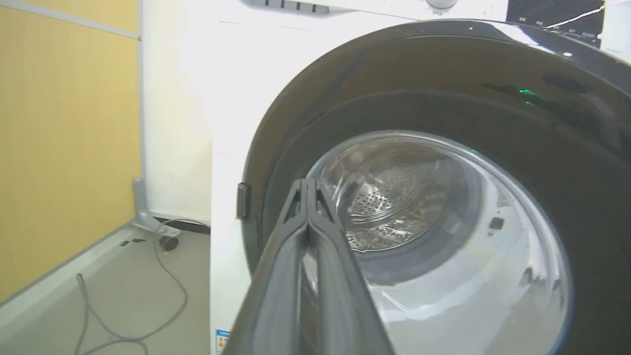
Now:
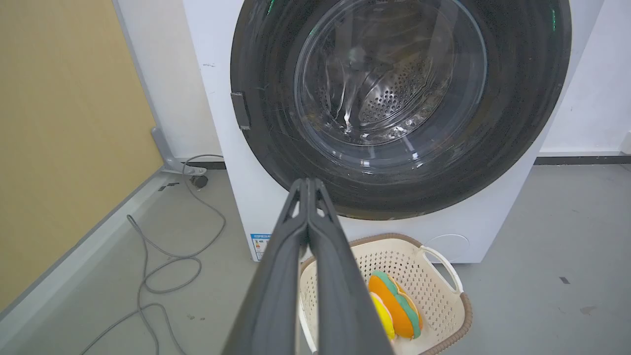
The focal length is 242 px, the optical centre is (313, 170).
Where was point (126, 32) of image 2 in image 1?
[140, 86]
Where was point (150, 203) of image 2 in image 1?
[107, 259]
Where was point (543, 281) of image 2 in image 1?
out of view
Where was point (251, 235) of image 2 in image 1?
[216, 331]
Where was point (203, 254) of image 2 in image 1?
[153, 339]
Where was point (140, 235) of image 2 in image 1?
[84, 300]
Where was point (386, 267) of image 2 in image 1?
out of view
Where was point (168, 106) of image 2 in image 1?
[159, 160]
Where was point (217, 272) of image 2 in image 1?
out of view
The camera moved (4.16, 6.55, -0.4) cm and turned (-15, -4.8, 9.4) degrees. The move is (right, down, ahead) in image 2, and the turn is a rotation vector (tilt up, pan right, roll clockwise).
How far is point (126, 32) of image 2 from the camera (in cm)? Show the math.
Match in image 1: (140, 86)
Lens distortion: too large to triangulate
Depth ≈ 83.5 cm
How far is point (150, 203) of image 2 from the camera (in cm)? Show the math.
Match in image 1: (107, 259)
Lens distortion: too large to triangulate
Depth ≈ 100.5 cm
